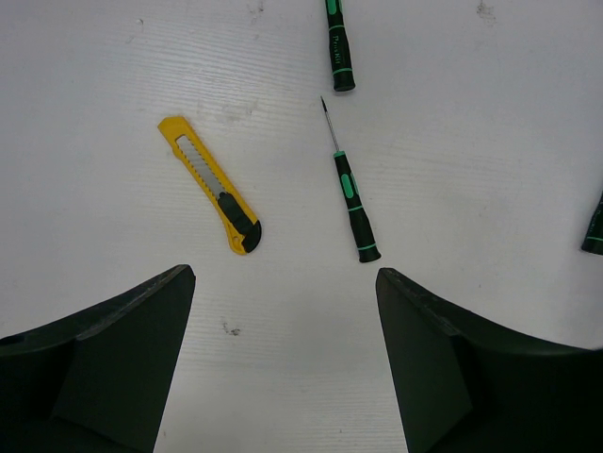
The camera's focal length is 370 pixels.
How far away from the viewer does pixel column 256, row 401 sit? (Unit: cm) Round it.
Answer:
The camera is 34 cm from pixel column 256, row 401.
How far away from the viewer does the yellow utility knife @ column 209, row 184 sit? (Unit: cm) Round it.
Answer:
The camera is 31 cm from the yellow utility knife @ column 209, row 184.
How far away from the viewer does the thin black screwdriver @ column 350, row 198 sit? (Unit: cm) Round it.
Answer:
The camera is 31 cm from the thin black screwdriver @ column 350, row 198.
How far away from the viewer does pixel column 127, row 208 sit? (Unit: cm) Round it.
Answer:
The camera is 31 cm from pixel column 127, row 208.
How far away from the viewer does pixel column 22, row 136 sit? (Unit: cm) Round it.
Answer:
The camera is 29 cm from pixel column 22, row 136.
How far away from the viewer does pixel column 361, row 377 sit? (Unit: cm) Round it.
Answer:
The camera is 35 cm from pixel column 361, row 377.
